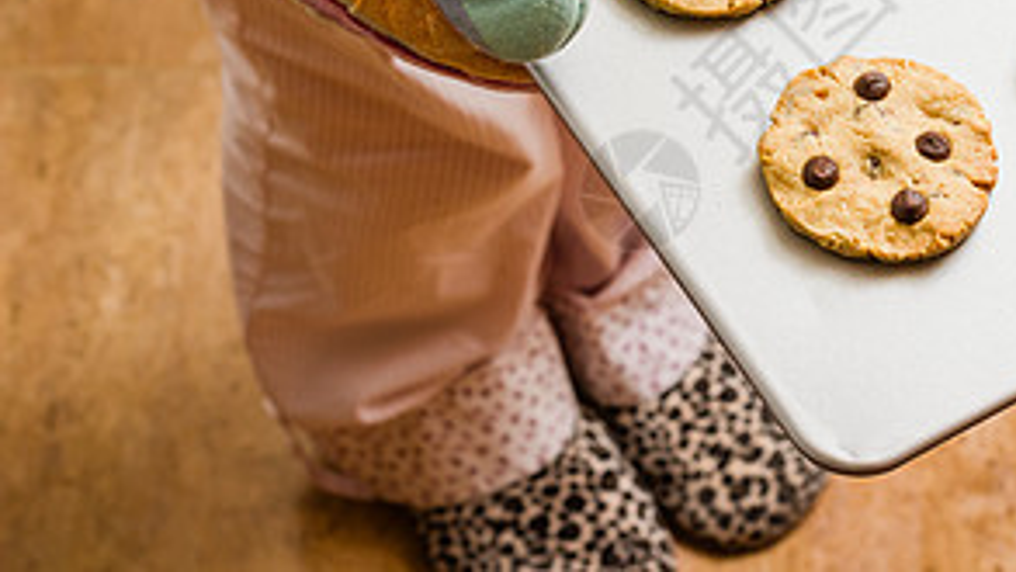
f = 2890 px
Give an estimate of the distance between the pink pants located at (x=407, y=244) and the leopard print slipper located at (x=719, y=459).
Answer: 23 centimetres
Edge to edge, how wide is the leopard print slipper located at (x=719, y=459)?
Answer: 9 centimetres
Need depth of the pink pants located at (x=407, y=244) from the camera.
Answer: 120 centimetres
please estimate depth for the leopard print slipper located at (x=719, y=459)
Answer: 135 centimetres
